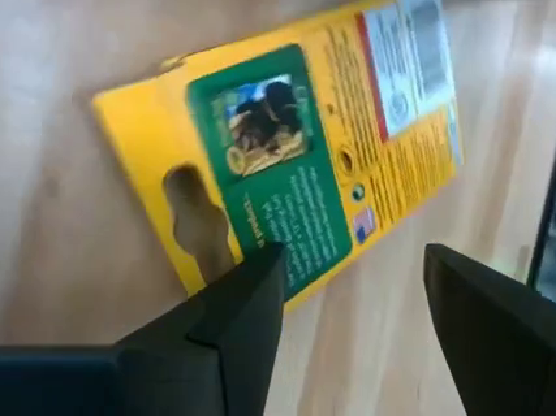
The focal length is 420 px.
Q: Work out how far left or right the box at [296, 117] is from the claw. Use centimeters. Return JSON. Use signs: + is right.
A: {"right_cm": -1.6}
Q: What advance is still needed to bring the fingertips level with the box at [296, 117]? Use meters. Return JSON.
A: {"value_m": 0.019}
